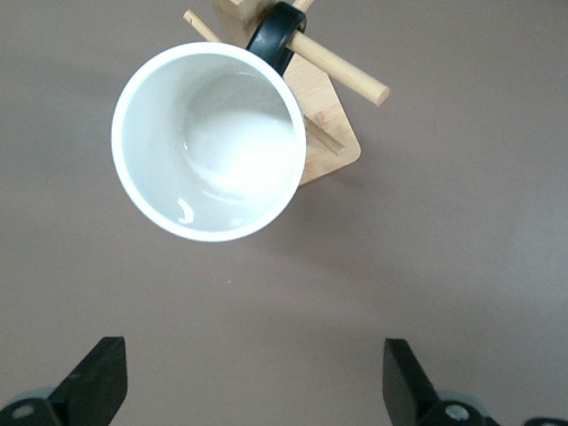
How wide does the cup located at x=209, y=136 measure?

9.6 centimetres

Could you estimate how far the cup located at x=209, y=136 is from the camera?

28.3 centimetres

